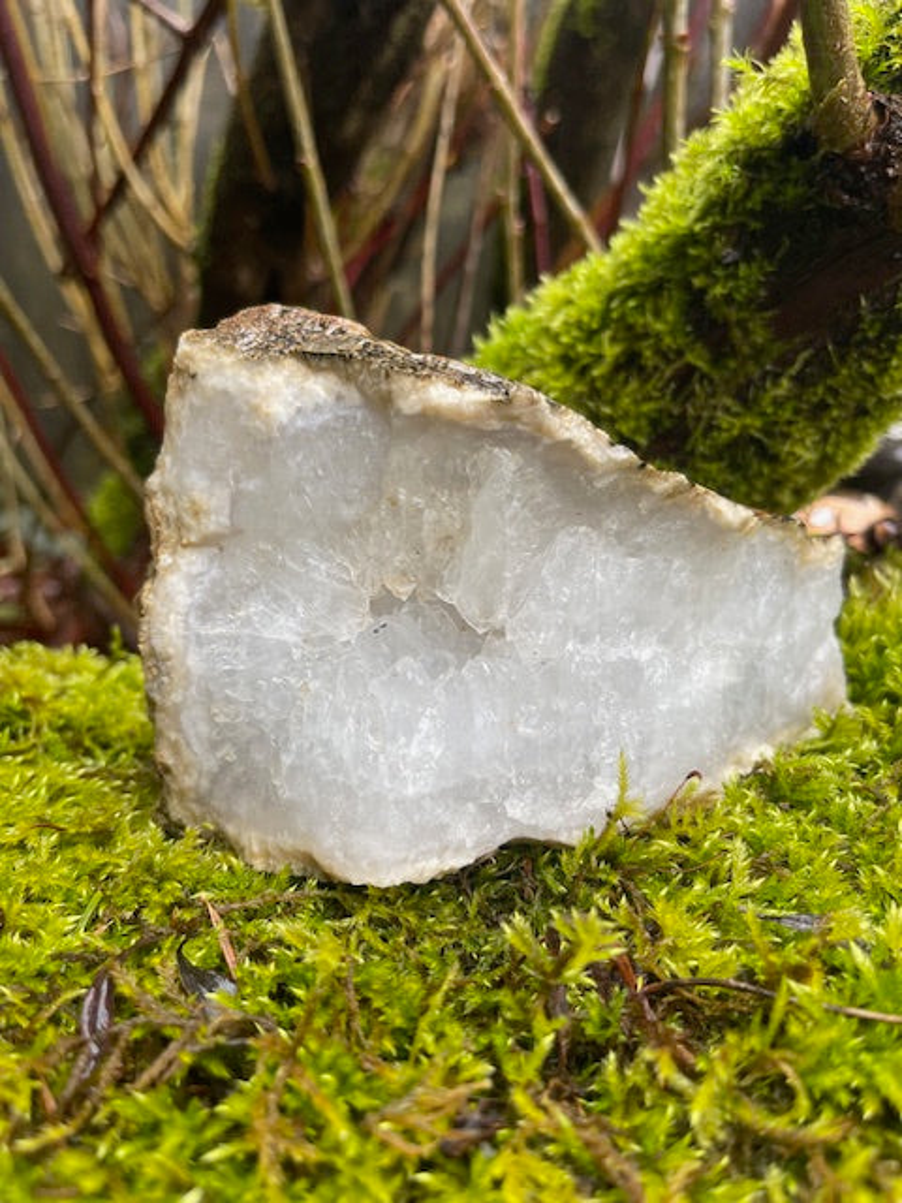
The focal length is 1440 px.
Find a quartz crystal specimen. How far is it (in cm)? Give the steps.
Pixel: (446, 611)
Edge pixels: (158, 549), (840, 690)
Apparent span = √((840 - 158)² + (690 - 549)²) = 696 px
Actual span ≈ 9.8 cm
Distance from the camera = focal length · actual span / apparent span = 1440 · 9.8 / 696 = 20.3 cm
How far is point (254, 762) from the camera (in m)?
0.202
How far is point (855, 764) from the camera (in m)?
0.223
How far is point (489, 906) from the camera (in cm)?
19.8
